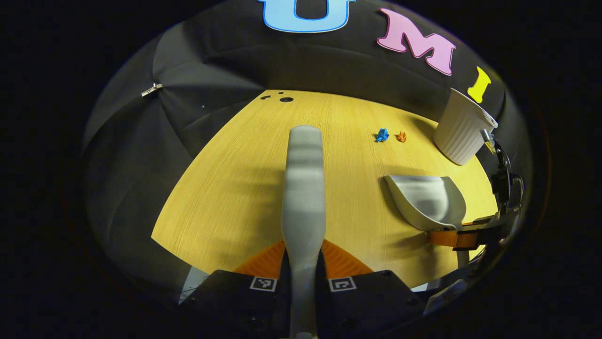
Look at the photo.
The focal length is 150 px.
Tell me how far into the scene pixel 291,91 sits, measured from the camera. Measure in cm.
59.9 cm
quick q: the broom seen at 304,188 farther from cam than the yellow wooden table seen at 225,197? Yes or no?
no
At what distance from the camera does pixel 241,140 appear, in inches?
14.4 in
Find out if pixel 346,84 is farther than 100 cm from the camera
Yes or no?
no
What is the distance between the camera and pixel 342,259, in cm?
9.8 cm
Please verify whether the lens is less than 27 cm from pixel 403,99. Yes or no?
no
